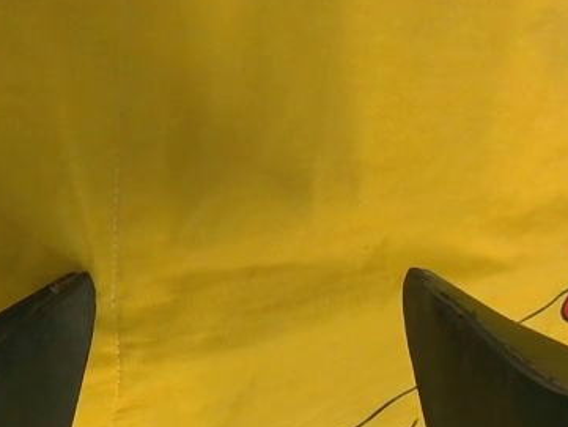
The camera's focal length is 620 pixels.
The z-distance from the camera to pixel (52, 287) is 5.0 inches.
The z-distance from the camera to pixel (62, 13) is 4.3 inches.
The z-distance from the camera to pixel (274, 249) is 6.5 inches.
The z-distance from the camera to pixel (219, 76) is 5.1 inches.
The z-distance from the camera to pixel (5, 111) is 4.4 inches.
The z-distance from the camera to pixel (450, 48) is 6.1 inches.
